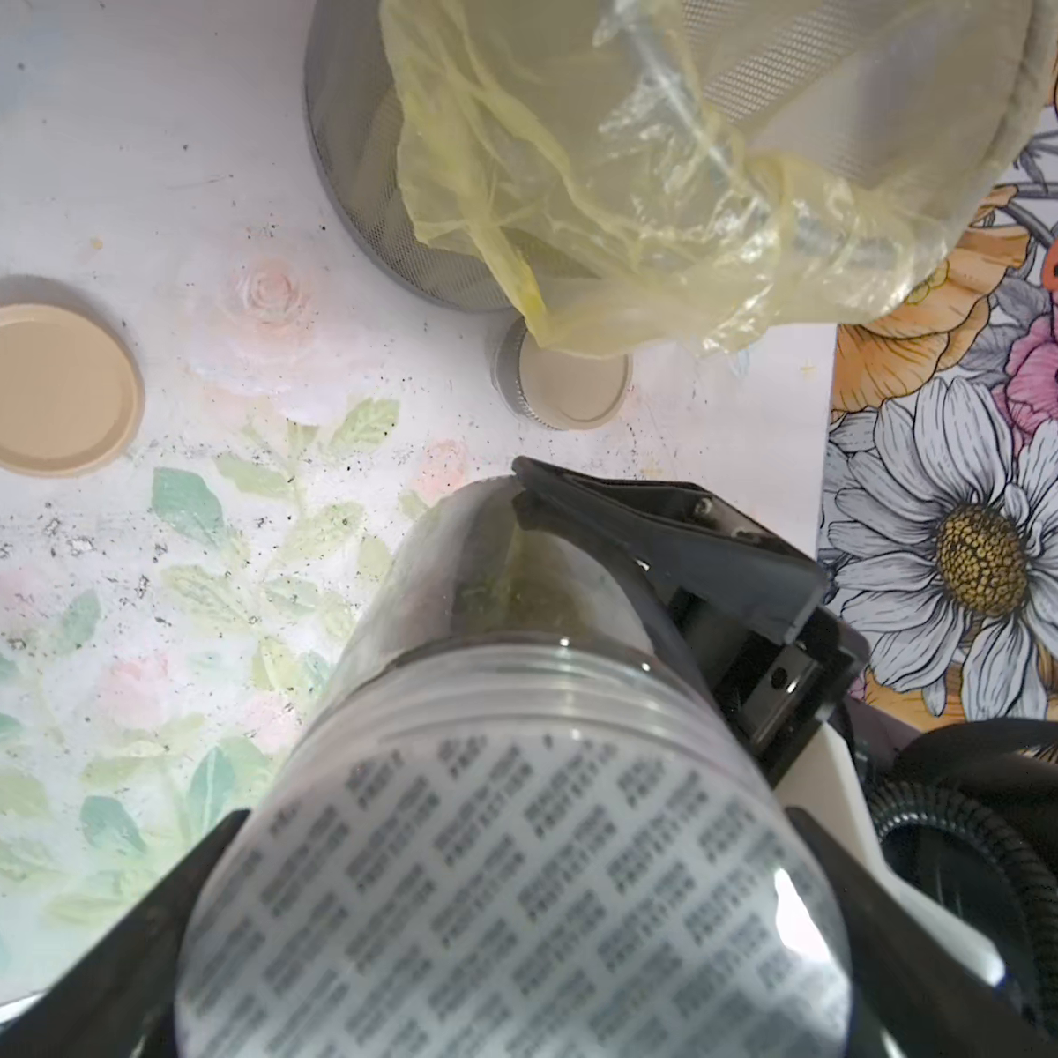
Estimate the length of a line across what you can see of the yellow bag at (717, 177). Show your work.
Physical span ~ 21.7 cm
Edges: (398, 177), (994, 177)
Apparent span = 994 - 398 = 596 px
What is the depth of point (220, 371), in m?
0.34
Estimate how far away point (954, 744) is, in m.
0.19
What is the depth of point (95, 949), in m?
0.07
